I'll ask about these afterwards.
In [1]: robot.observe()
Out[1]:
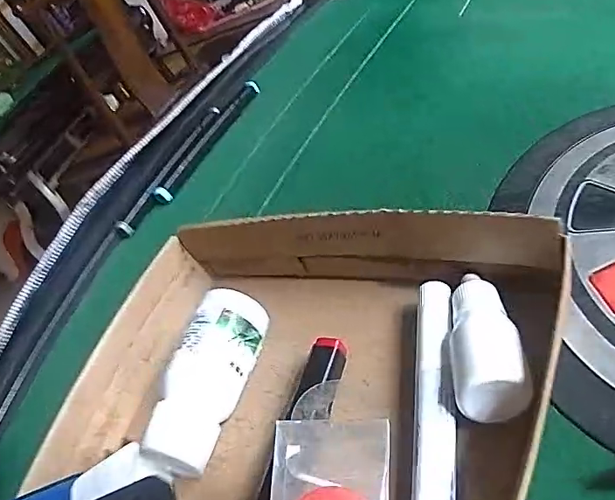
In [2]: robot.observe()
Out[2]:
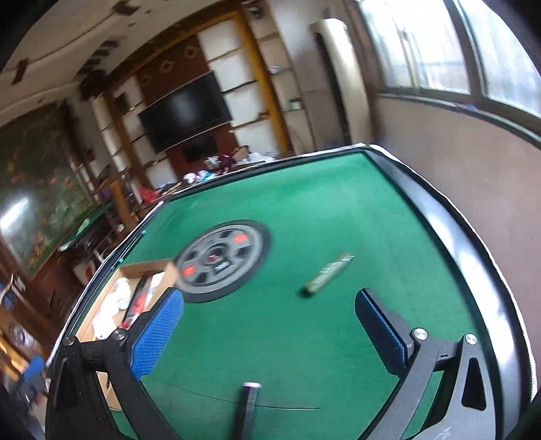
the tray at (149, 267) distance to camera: 380 mm
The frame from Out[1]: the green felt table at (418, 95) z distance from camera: 359 mm
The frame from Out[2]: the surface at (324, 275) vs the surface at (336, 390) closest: the surface at (336, 390)
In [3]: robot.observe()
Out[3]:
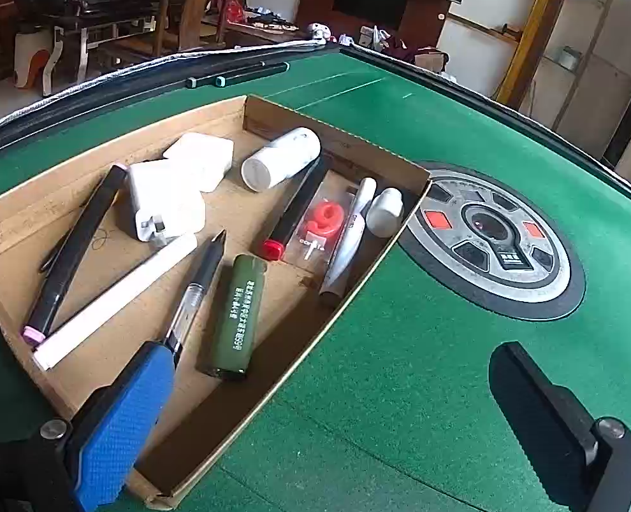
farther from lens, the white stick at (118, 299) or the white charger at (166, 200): the white charger
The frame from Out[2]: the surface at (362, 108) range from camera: 1619 mm
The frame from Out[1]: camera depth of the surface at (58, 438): 221 mm
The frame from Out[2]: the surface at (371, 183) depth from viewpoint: 434 mm
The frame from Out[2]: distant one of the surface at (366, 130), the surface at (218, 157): the surface at (218, 157)
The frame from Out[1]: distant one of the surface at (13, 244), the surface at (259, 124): the surface at (13, 244)
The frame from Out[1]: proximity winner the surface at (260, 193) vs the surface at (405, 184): the surface at (405, 184)
